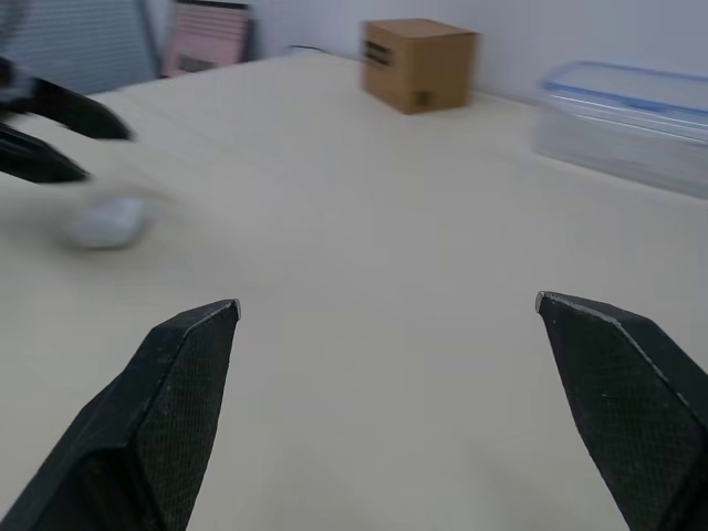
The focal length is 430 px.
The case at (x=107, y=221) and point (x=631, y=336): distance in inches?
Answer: Approximately 15.0 inches.
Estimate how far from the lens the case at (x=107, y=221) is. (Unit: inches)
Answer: I'd estimate 13.9 inches.
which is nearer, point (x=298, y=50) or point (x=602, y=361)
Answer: Point (x=602, y=361) sits closer.
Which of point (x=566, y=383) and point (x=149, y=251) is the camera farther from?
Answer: My answer is point (x=149, y=251).
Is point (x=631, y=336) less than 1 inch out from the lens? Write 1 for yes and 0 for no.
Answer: 0
